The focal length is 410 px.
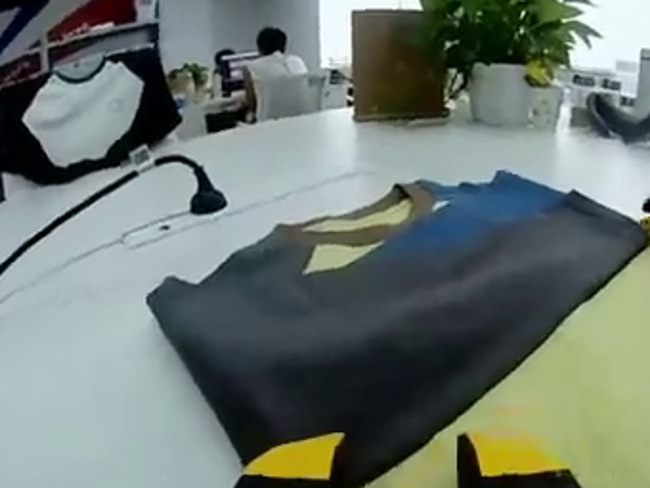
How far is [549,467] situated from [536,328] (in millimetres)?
105

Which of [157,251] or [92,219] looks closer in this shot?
[157,251]

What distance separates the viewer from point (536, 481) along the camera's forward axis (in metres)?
0.069

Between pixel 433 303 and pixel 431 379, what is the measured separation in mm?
51

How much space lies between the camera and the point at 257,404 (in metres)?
0.133

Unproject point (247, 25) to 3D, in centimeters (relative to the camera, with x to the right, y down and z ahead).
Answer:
(-113.8, -281.6, 466.9)

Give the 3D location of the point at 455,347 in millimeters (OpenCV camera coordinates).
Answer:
(54, 44, 159)

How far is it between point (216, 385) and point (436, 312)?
0.341 ft

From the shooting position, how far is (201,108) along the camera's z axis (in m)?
2.762

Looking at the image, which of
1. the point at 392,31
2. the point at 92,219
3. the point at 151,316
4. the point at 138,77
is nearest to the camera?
the point at 151,316

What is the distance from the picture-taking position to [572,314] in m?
0.174

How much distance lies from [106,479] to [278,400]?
0.265ft

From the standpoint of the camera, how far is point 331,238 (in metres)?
0.278

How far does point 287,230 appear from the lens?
0.982 ft

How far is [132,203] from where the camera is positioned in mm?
455

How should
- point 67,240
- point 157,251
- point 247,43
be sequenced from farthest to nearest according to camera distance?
point 247,43 > point 67,240 > point 157,251

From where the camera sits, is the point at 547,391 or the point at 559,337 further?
the point at 559,337

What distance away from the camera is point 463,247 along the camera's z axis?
24.3 cm

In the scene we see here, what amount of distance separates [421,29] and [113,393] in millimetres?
867

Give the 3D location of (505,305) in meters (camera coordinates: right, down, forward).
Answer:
(0.088, 0.030, 0.182)

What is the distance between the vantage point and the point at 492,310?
0.179 meters

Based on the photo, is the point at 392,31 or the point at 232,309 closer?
the point at 232,309

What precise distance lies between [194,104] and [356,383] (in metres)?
2.919
